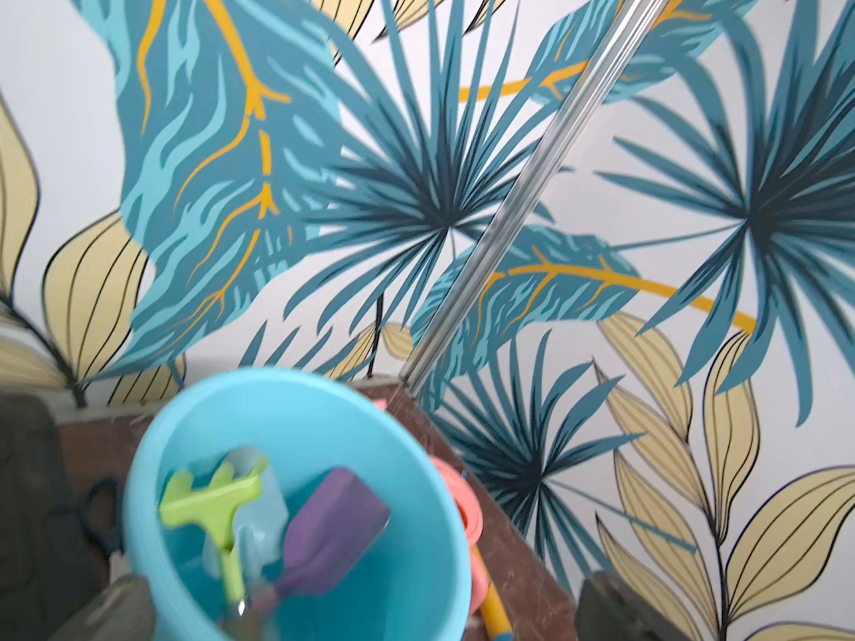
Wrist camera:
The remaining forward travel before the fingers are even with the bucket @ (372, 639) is 13 cm.
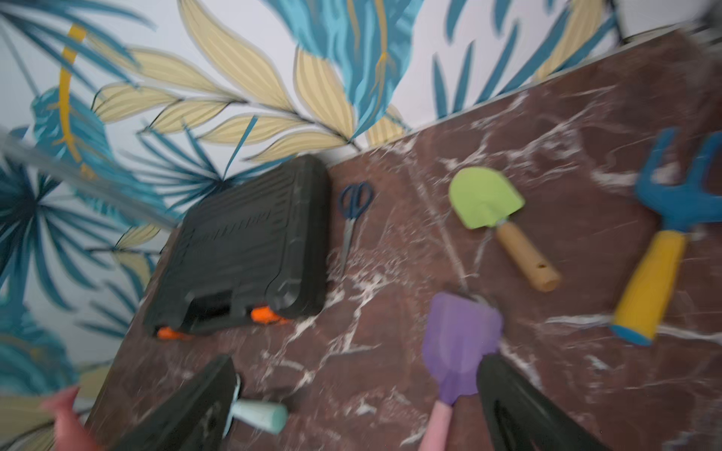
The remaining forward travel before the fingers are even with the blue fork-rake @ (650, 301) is 10 cm.
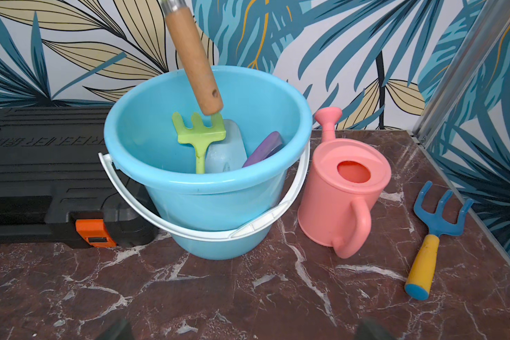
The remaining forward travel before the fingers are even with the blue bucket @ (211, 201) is 13 cm.
